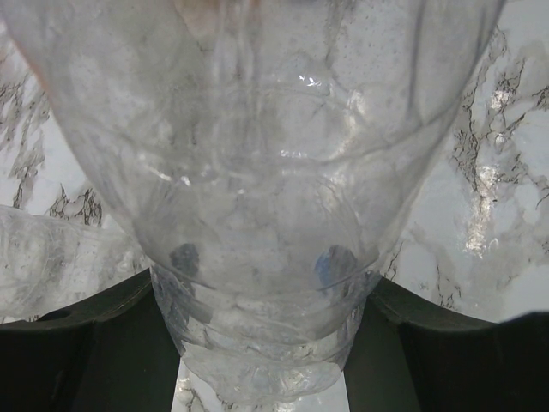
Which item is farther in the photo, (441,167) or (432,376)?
(441,167)

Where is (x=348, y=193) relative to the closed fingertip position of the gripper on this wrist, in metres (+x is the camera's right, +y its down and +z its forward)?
(0.062, -0.031, 0.110)

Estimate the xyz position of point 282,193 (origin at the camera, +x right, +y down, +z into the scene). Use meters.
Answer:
(0.004, -0.013, 0.257)

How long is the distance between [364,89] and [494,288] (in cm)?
17.4

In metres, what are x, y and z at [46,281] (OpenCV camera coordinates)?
(-0.212, 0.065, 0.305)

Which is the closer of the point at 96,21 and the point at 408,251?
the point at 408,251

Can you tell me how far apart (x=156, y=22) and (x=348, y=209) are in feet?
0.77

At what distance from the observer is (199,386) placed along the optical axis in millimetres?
250

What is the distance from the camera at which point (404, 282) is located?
0.23 metres

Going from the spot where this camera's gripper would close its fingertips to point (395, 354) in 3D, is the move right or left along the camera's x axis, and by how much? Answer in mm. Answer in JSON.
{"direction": "right", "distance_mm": 30}

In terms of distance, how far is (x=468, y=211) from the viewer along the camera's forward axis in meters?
0.23

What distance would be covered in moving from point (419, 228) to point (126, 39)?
0.946 ft

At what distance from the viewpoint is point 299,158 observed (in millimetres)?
273

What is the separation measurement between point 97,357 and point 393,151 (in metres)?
0.24

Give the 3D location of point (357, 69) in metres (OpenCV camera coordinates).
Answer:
(0.067, -0.118, 0.279)

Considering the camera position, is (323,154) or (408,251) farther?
(323,154)

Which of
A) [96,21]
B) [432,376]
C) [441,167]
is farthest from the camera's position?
[96,21]

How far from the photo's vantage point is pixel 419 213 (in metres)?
0.24

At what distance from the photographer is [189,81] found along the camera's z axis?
0.958ft

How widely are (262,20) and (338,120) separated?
0.394ft

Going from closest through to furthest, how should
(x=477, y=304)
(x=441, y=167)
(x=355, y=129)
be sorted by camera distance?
(x=477, y=304)
(x=441, y=167)
(x=355, y=129)

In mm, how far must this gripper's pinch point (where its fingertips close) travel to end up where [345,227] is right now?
120

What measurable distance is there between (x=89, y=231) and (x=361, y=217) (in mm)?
241

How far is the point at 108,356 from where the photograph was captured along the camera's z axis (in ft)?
0.24

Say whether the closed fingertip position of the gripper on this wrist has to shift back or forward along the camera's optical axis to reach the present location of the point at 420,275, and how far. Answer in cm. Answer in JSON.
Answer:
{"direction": "forward", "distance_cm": 8.0}

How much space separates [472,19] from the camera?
0.26m

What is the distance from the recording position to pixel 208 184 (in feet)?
0.82
